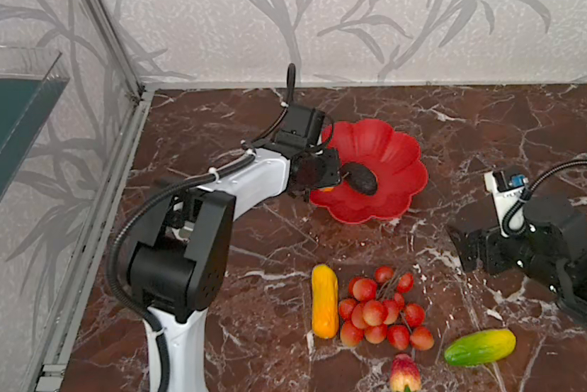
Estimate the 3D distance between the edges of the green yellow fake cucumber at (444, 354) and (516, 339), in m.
0.119
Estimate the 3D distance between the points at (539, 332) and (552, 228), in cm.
35.9
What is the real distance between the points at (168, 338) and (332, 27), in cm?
75.6
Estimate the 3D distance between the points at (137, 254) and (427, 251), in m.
0.565
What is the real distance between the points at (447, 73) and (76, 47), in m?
0.810
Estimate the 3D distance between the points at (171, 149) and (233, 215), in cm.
62.7
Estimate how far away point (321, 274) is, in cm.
90.2
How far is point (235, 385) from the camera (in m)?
0.822
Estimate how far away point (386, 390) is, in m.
0.817
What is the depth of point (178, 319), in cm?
54.9
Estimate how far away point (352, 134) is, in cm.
110.2
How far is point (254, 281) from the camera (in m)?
0.934
